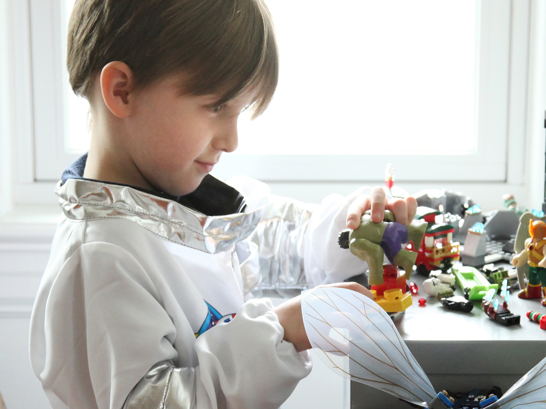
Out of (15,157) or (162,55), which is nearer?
(162,55)

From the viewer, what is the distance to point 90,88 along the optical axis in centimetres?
99

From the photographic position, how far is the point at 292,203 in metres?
1.28

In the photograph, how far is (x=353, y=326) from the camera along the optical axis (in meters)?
0.87

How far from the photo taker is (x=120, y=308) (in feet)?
2.91

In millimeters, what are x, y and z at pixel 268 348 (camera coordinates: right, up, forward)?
(-4, -125, 876)

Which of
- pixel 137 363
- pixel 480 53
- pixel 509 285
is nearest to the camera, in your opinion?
pixel 137 363

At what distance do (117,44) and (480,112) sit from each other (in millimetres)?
807

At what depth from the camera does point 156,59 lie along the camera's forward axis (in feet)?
3.08

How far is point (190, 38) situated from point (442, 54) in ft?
2.52

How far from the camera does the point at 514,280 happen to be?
1.11 metres

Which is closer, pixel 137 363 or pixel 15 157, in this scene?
pixel 137 363

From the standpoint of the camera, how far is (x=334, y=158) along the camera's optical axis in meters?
1.61

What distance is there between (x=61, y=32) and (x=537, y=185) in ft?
2.50

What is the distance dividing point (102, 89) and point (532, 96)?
0.84 meters

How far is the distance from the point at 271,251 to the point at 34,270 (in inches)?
17.4

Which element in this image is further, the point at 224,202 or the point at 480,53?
the point at 480,53

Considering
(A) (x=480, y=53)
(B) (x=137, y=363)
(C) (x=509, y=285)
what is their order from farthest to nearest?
(A) (x=480, y=53) > (C) (x=509, y=285) > (B) (x=137, y=363)

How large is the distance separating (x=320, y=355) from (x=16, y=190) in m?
0.54

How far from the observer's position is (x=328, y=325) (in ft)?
2.85

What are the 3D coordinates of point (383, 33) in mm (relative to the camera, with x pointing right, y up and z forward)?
(176, 271, 1613)

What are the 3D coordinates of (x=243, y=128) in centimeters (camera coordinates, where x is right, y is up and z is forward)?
(-5, 12, 162)

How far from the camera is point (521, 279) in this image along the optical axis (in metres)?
1.05
